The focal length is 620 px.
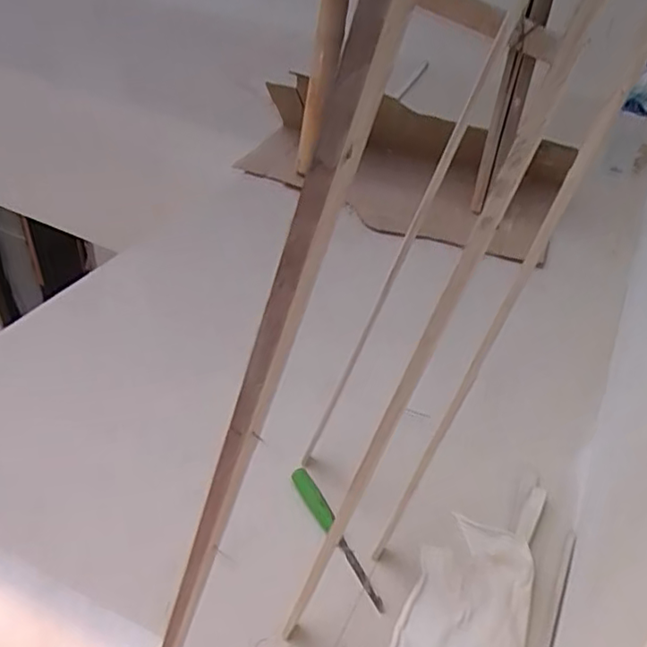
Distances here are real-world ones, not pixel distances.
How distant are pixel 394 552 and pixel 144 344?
2.097ft

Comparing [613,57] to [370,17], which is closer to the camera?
[370,17]

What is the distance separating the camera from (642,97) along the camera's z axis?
163.0 cm

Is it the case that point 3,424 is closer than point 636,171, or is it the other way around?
point 3,424

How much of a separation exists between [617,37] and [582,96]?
155 millimetres

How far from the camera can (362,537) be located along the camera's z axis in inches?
32.95

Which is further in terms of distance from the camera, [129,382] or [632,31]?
[632,31]

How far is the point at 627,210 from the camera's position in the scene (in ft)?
6.190

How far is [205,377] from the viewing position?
120.4 cm

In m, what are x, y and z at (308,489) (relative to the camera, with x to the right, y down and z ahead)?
(-0.023, 0.245, 0.917)

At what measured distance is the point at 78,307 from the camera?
46.21 inches

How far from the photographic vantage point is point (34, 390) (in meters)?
1.163

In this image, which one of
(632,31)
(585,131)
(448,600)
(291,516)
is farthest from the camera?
(585,131)

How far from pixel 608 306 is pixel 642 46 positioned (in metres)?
0.653

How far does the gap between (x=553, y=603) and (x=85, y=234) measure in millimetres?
1986

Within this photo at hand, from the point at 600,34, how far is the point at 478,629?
133.8cm

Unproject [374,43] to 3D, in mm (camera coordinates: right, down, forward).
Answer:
(14, -79, 173)

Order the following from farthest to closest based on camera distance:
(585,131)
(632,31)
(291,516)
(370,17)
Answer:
(585,131)
(632,31)
(291,516)
(370,17)

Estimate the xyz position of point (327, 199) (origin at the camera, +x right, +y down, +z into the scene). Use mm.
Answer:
(1, -42, 208)

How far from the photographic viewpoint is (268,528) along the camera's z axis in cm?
92.0

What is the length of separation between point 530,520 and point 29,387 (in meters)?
0.904

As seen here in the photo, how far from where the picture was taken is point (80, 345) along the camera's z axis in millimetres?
1179

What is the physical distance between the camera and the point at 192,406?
3.860ft
